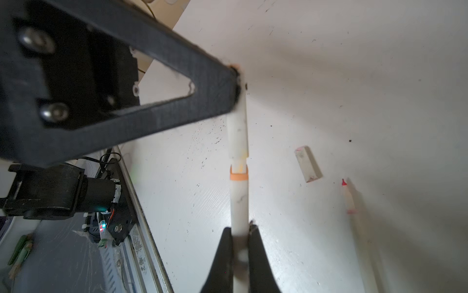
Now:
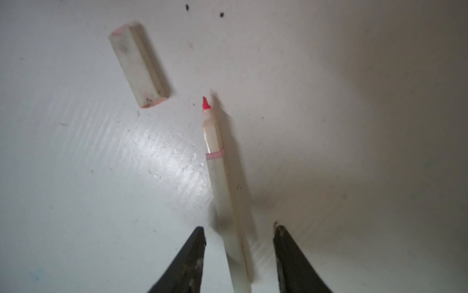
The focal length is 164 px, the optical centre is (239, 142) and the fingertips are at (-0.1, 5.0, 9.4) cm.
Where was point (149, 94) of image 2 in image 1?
[311, 176]
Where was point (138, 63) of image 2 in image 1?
[307, 162]
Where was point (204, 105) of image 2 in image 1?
[342, 183]
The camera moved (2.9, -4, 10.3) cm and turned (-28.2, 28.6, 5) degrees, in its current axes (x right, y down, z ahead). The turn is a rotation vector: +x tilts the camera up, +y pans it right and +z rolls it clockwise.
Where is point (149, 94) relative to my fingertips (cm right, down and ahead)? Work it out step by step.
Same point in image 1: (311, 176)
Lens distortion: small
Without the rotation = (311, 176) rotated by (28.2, -28.6, -5) degrees = (223, 90)
Parallax in x = 223 − 149 = 74 px
Pixels from centre = 223 − 239 = -16 px
Depth = (focal length × move right − pixels from centre × move ahead) / parallax = (164 × 2.9 − (-16) × 10.3) / 74 = (475.6 − (-164.8)) / 74 = 640.4 / 74 = 8.7 cm
Right of the camera = (x − centre x) × depth / focal length = (149 − 239) × 8.7 / 164 = -4.8 cm
Down from the camera = (y − centre y) × depth / focal length = (94 − 142) × 8.7 / 164 = -2.5 cm
From the fingertips = (right, down, depth) − fingertips = (-4.8, -2.5, 8.7) − (-0.1, 5.0, 9.4) = (-4.7, -7.5, -0.7) cm
Would closing now pinch that exact spot? no
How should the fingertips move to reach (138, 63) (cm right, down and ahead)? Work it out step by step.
Same point in image 1: (307, 162)
Lens distortion: small
Without the rotation = (307, 162) rotated by (28.2, -28.6, -5) degrees = (219, 76)
Parallax in x = 219 − 138 = 81 px
Pixels from centre = 219 − 239 = -20 px
Depth = (focal length × move right − pixels from centre × move ahead) / parallax = (164 × 2.9 − (-20) × 10.3) / 81 = (475.6 − (-206)) / 81 = 681.6 / 81 = 8.4 cm
Right of the camera ≈ -5.3 cm
Down from the camera ≈ -3.8 cm
From the fingertips = (right, down, depth) − fingertips = (-5.3, -3.8, 8.4) − (-0.1, 5.0, 9.4) = (-5.2, -8.8, -1.0) cm
Would closing now pinch that exact spot? no
